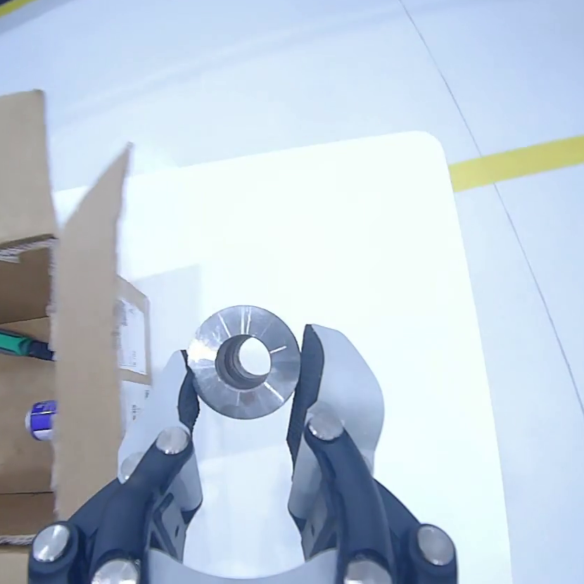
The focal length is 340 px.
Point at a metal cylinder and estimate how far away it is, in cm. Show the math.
Position in the image: (231, 388)
Edge pixels: (228, 307), (262, 416)
Size in pixels = sqrt((262 - 228)**2 + (416 - 307)**2) = 114 px
Real size ~ 3.6 cm
Distance = focal length * real size / size in pixels = 340 * 3.6 / 114 = 10.7 cm
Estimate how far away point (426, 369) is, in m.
0.358
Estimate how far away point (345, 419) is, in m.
0.084
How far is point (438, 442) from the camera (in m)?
0.343
